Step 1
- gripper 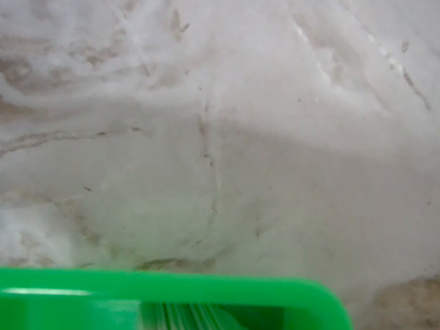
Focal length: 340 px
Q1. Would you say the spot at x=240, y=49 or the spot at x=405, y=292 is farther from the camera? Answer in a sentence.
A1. That would be the spot at x=240, y=49.

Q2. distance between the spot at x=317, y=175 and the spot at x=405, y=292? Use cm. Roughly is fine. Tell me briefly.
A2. Close to 4 cm.

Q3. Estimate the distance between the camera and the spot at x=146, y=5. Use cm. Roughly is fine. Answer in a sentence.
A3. It's about 12 cm away.

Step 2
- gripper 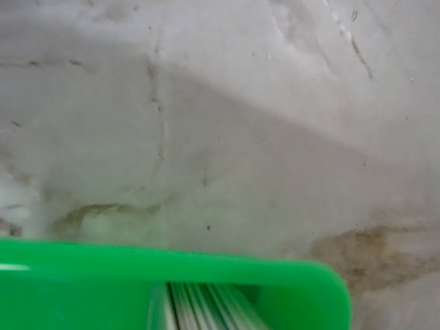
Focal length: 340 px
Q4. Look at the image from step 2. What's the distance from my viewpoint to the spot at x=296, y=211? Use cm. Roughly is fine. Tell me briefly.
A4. Somewhere near 10 cm.

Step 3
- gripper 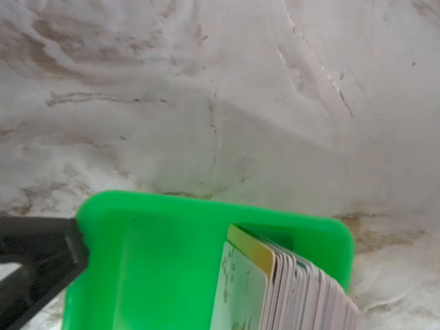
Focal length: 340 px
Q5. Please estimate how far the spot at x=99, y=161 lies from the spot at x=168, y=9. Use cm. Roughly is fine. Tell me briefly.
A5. Around 7 cm.

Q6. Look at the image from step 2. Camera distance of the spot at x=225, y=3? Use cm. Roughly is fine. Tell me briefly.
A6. Roughly 11 cm.

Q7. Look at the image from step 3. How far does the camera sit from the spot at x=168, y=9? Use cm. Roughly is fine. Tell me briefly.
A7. 17 cm or so.

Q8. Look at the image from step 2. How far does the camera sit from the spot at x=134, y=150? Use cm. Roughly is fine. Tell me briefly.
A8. 11 cm or so.

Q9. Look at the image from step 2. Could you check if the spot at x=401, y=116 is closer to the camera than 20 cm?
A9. yes

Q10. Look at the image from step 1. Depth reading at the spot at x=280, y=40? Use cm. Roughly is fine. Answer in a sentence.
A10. I'd say 10 cm.

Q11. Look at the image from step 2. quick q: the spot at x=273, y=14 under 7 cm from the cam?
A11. no

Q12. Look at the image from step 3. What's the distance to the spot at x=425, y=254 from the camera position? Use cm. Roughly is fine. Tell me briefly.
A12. Estimated at 15 cm.

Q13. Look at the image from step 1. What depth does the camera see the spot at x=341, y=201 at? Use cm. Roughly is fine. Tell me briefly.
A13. About 9 cm.

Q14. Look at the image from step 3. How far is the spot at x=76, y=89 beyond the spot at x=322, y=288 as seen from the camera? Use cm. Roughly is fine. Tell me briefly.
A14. by 7 cm

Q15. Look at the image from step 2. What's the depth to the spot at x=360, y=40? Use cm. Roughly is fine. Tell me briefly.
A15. Maybe 10 cm.

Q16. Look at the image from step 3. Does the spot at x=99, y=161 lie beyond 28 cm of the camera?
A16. no

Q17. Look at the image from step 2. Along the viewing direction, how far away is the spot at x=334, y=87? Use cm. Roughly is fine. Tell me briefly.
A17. Looks like 10 cm.

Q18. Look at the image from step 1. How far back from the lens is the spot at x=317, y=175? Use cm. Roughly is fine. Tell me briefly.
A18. Somewhere near 10 cm.

